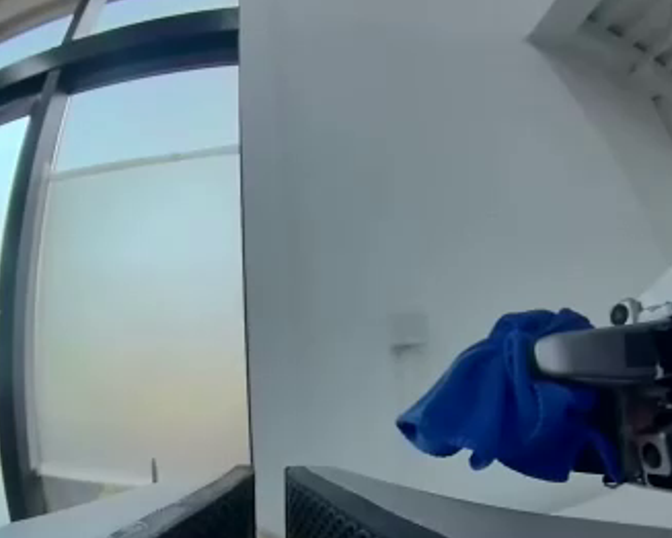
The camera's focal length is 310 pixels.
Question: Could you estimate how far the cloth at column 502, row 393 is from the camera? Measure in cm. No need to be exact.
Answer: 17

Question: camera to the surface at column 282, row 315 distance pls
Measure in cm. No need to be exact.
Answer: 67

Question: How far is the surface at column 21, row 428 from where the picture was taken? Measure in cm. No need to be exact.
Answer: 66

